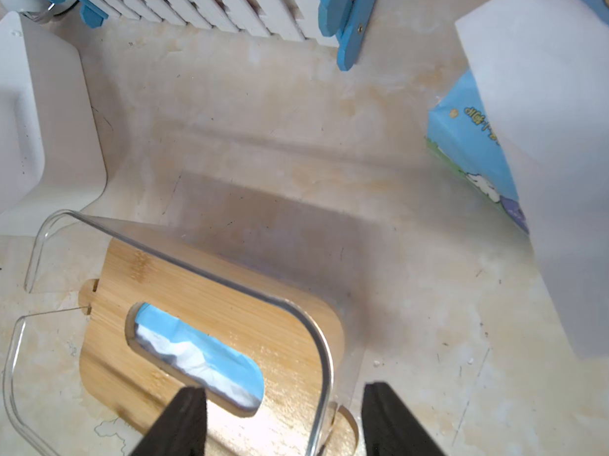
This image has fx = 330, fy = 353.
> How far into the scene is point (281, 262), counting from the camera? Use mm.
247 millimetres.
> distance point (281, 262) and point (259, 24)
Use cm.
17.0 centimetres.
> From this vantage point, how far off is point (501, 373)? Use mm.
198 millimetres.
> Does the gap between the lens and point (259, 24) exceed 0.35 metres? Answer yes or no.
No.
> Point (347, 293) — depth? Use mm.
230 millimetres.
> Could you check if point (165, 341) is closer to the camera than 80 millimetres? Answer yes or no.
No.
